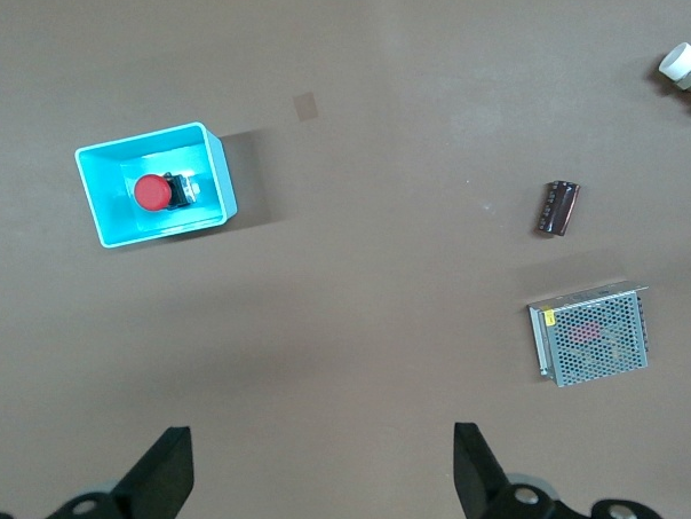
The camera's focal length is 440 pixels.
> Guess how far the point at (279, 151) is from the lens.
Approximately 21.0 in
> In this picture, how far from the camera is the point at (296, 512)?
Approximately 23.8 in
> Please report the distance between the lens and the point at (578, 34).
Approximately 19.6 in
> Along the viewing direction, how far away is the point at (85, 45)?
Approximately 20.7 in
> What's the depth to the point at (593, 296)?
Approximately 20.5 in
> The point at (85, 45) from the point at (279, 151), distance?
Approximately 10.1 in
